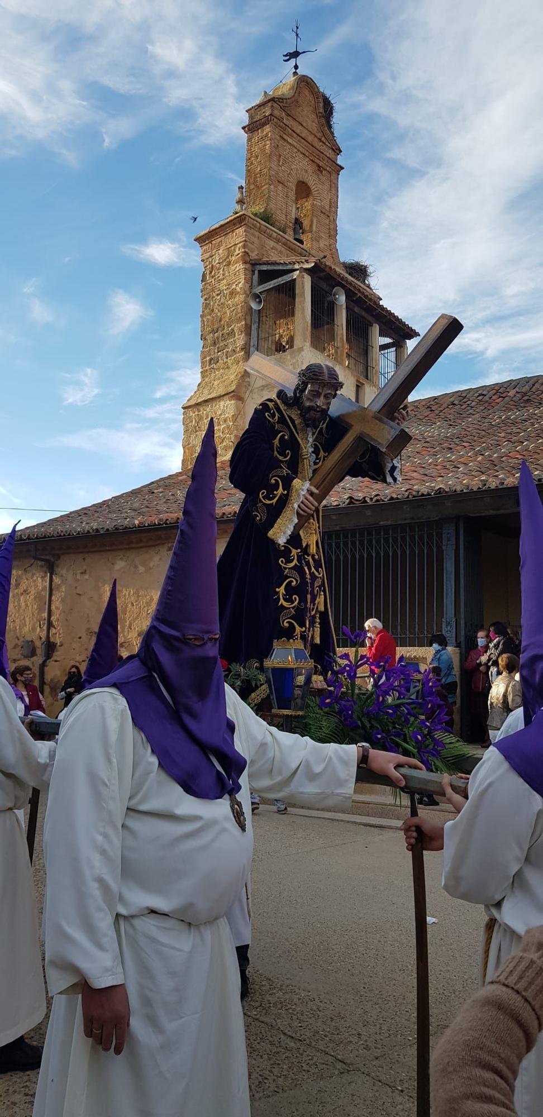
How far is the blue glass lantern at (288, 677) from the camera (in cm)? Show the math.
Edge pixels: (289, 641), (289, 715)
True size ≈ 32.0 cm
Apparent size = 715 - 641 = 74 px
Focal length ≈ 840 px
Distance from the camera = focal length · true size / apparent size = 840 · 32.0 / 74 = 363.2 cm
